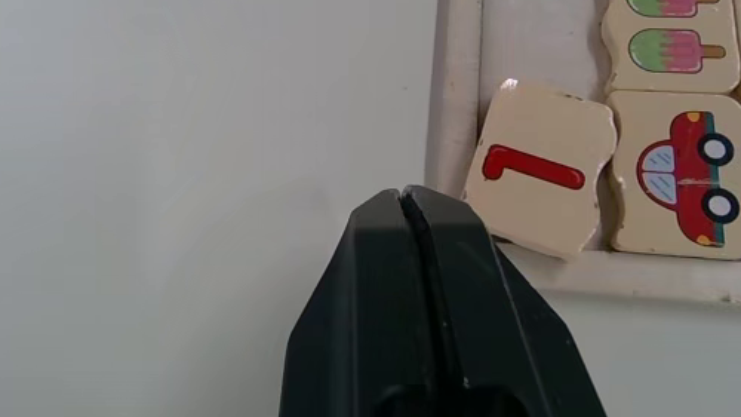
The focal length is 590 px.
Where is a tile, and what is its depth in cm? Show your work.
Location: (682, 165)
Edge pixels: (682, 94), (685, 256)
Apparent span = √((685 − 682)² + (256 − 94)²) = 162 px
True span ≈ 3.5 cm
Depth = focal length × true span / apparent span = 590 × 3.5 / 162 = 12.7 cm
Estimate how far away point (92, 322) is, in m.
0.13
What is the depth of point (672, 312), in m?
0.11
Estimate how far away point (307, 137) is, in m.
0.14
